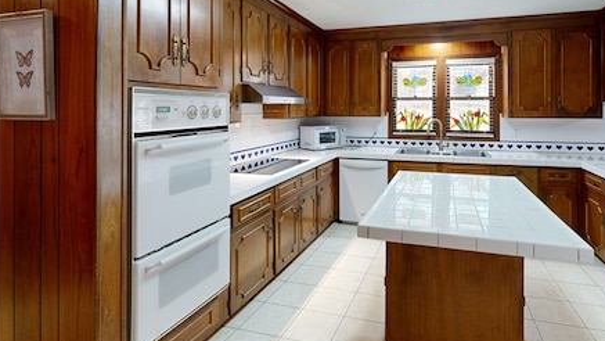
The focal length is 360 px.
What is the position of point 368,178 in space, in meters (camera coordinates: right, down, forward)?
(0.80, 0.08, 4.17)

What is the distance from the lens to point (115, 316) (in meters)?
1.72

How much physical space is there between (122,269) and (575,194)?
12.3 feet

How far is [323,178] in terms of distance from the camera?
13.2ft

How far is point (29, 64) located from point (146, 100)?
426 millimetres

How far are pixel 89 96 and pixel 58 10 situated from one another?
15.0 inches

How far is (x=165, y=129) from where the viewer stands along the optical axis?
73.1 inches

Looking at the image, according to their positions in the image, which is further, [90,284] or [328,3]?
[328,3]

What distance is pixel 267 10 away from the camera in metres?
3.31

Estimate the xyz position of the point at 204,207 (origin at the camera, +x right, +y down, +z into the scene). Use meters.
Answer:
(-0.51, 0.19, 2.11)

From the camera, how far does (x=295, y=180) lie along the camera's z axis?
3.32 meters

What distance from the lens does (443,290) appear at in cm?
168

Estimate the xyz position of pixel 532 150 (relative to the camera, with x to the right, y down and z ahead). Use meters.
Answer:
(2.72, -0.23, 3.90)

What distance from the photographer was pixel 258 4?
3159mm

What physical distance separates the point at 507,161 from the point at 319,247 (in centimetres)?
212

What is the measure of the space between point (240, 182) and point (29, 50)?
4.77ft

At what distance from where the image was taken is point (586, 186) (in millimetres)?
3077

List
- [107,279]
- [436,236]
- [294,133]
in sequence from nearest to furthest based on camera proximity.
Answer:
[436,236], [107,279], [294,133]

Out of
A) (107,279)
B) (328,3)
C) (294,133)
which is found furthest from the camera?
(294,133)

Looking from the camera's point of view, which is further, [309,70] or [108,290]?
[309,70]

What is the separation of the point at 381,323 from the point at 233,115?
6.01 ft

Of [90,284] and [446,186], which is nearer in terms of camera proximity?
[90,284]

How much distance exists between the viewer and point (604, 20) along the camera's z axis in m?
3.16
